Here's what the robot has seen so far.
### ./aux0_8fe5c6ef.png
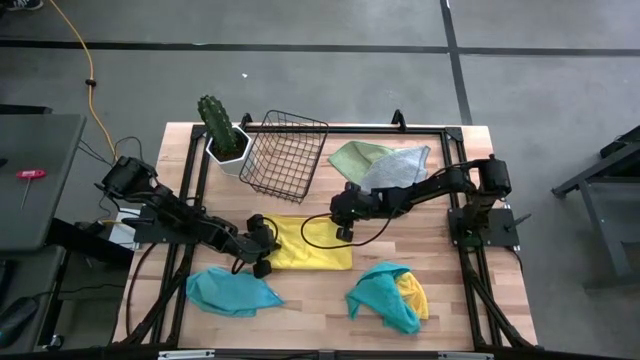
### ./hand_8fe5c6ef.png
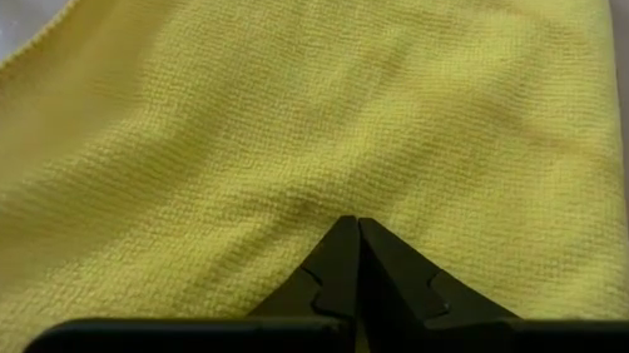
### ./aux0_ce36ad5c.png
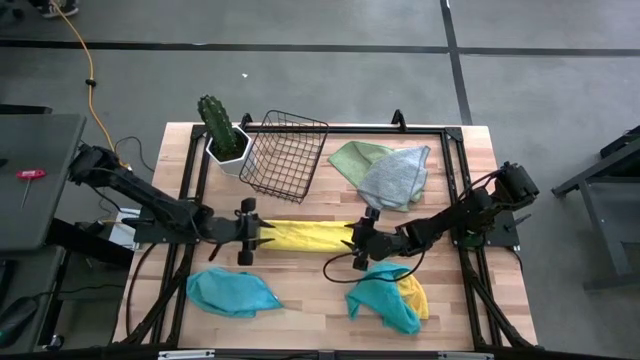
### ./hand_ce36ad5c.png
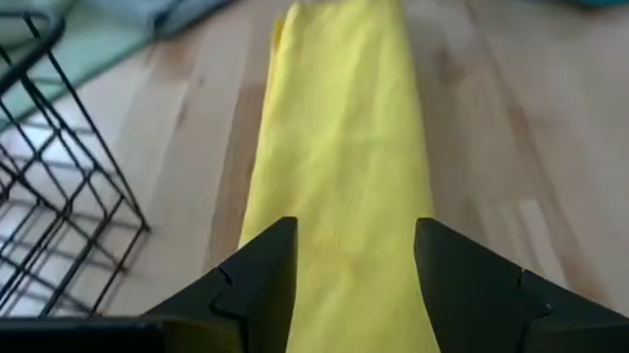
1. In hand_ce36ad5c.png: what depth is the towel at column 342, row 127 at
around 216 mm
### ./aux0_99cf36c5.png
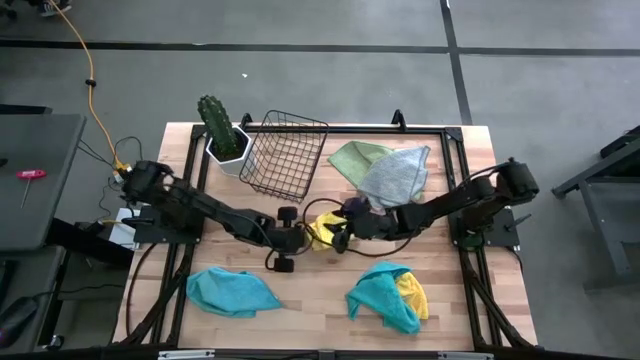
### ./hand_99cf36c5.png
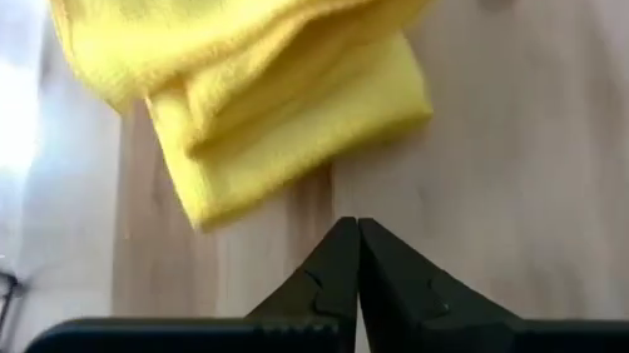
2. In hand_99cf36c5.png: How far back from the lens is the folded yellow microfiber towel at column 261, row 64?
around 105 mm
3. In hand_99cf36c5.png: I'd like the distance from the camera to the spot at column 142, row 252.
around 156 mm
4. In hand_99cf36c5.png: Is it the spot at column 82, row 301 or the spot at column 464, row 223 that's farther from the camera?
the spot at column 82, row 301
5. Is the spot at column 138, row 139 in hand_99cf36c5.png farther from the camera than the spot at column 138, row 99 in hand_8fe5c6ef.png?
yes
